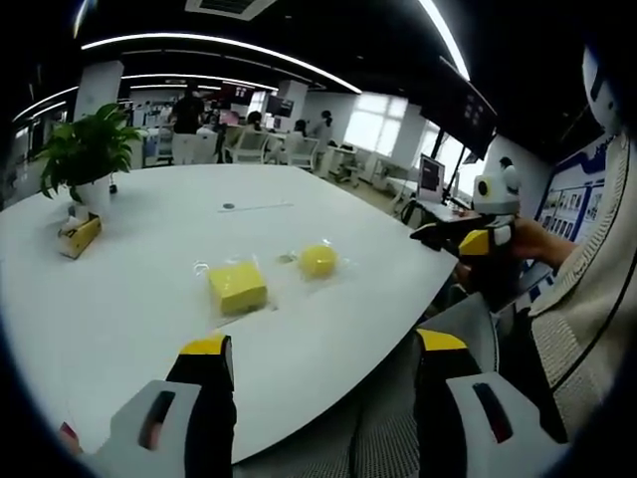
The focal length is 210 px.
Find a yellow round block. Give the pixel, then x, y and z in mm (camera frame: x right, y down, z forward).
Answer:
(318, 261), at (-7, 46, 436)

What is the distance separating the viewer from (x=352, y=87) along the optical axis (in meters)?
4.65

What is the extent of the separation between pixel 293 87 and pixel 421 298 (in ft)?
24.05

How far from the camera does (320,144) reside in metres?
3.77

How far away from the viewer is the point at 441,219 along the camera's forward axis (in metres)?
0.83

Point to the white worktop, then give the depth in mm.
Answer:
(149, 249), 348 mm

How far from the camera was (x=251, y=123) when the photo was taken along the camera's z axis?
8.042 feet

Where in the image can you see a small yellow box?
(80,235)

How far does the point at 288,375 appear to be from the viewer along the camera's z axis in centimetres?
24.1

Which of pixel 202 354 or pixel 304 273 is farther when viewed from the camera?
pixel 304 273

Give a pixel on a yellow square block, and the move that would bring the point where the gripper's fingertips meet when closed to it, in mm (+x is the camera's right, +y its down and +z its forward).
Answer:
(237, 288), offset (-131, 26, 181)

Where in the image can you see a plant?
(85, 154)

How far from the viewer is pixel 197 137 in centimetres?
236.1

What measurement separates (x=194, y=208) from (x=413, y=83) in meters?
4.85

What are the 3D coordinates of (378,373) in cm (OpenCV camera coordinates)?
(9.4, 22.5, 29.2)

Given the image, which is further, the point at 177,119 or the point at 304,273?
the point at 177,119

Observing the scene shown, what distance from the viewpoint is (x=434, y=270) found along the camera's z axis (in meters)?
0.62

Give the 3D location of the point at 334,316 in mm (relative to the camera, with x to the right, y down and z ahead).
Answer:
(22, 139, 365)

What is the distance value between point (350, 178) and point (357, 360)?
5061 millimetres

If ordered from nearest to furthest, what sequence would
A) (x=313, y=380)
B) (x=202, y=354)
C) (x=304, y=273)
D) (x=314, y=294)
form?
(x=202, y=354), (x=313, y=380), (x=314, y=294), (x=304, y=273)

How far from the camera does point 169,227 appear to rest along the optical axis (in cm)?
43.9

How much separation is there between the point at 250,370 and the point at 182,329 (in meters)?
0.12
